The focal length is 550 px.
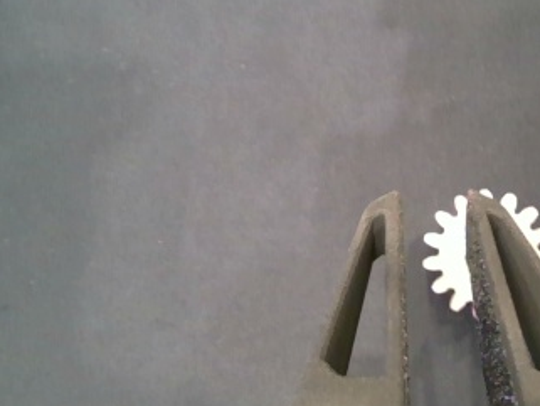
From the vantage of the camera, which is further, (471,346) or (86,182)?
(86,182)

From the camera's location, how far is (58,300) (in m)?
0.236

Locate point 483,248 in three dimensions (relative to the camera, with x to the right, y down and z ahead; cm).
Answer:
(4.0, 0.8, 9.7)

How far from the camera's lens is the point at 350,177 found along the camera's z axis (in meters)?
0.205

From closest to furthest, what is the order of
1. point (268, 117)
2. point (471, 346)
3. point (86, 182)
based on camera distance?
point (471, 346)
point (268, 117)
point (86, 182)

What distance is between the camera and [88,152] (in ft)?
0.787

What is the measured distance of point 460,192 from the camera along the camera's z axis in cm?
19.2

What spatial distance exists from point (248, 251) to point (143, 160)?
0.186 ft

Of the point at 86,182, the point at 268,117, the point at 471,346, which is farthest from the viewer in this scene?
the point at 86,182

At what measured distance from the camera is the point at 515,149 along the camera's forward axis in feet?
0.616

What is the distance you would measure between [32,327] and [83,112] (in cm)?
8.9

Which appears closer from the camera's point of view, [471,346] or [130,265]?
[471,346]

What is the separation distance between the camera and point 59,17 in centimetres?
25.1

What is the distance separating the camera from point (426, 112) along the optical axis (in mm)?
199

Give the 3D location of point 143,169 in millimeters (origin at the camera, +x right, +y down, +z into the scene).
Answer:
(-48, -13, 231)

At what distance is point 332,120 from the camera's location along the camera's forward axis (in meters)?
0.210

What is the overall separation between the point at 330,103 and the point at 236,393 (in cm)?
11.6

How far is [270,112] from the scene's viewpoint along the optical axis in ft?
0.716

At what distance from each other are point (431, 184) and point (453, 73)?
0.140ft

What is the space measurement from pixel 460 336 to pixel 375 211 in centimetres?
9.9

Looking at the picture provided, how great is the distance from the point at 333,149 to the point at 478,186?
5.6 cm

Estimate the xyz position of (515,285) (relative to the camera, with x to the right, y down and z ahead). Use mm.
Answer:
(46, 15, 95)
